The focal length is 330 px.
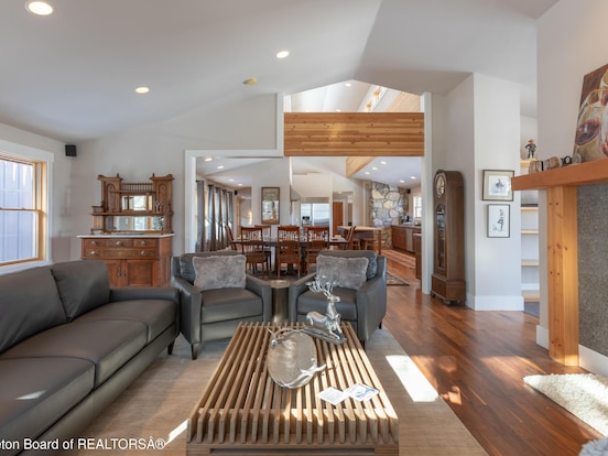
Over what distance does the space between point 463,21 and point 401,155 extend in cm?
220

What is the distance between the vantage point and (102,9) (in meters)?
2.57

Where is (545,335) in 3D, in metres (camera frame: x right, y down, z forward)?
(2.24, 1.00, 3.15)

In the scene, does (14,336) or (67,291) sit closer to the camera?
(14,336)

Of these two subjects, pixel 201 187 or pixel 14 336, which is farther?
pixel 201 187

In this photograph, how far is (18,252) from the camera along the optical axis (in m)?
4.50

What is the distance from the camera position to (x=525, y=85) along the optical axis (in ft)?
14.7

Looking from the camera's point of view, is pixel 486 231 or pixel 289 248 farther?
pixel 289 248

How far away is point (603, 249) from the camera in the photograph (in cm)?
260

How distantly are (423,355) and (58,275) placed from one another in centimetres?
301

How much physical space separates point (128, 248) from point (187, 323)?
2.69 m

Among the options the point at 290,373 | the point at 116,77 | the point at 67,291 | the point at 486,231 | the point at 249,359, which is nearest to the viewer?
the point at 290,373

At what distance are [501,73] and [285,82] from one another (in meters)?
2.93

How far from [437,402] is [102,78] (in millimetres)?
4401

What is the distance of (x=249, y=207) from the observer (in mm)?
15009

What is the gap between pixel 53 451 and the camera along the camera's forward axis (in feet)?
4.75

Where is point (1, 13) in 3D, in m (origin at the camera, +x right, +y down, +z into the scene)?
(-2.21, -1.57, 2.35)

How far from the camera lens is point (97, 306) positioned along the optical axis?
2.69m

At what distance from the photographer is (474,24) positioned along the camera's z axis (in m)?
3.56

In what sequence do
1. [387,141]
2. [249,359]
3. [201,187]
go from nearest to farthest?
[249,359] < [387,141] < [201,187]

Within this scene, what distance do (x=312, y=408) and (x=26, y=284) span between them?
6.45 feet

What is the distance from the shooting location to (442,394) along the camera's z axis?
2295 mm

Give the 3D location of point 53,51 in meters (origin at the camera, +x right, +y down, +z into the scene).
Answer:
(-2.26, -1.59, 2.91)
